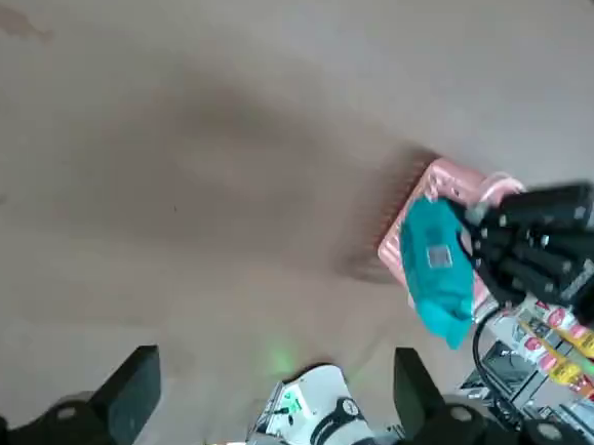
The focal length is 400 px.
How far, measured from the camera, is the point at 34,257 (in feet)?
1.711

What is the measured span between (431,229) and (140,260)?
0.415 metres

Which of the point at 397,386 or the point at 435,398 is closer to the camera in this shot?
the point at 435,398

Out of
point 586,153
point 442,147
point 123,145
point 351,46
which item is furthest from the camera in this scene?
point 586,153

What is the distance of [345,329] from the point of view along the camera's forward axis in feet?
2.933

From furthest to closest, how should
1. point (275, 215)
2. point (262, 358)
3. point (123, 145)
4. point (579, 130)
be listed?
point (579, 130) > point (262, 358) > point (275, 215) > point (123, 145)

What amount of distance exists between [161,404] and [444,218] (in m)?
0.649

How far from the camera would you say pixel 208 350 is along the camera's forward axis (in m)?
0.743

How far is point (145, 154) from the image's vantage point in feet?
1.694

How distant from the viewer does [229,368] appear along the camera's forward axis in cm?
79.5

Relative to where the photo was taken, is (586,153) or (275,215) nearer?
(275,215)

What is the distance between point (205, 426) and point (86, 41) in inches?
30.07

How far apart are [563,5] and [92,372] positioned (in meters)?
1.029

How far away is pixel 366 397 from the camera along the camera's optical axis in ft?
3.594

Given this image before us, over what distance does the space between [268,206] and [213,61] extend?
0.235 metres

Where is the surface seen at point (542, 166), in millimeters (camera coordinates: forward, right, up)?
(913, 569, 130)

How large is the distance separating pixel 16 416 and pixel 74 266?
29.7 centimetres

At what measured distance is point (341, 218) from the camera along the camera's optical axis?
0.723 meters

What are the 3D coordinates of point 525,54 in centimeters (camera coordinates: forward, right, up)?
(71.8, 41.7, 30.7)

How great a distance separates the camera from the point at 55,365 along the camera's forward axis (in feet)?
2.025

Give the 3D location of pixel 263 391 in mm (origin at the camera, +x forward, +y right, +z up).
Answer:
(879, -75, -374)

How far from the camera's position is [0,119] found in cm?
43.2

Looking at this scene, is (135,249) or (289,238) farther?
(289,238)
